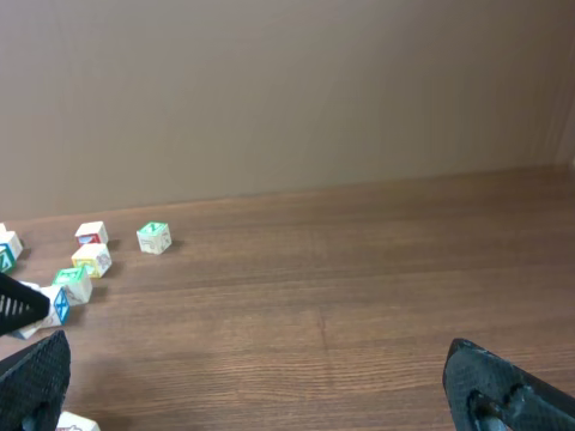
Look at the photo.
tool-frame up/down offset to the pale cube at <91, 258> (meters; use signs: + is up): -0.16
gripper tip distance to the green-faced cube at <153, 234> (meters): 0.41
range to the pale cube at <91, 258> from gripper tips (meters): 0.40
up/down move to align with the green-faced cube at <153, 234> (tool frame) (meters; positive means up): -0.15
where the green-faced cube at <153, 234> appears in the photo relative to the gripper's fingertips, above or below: above
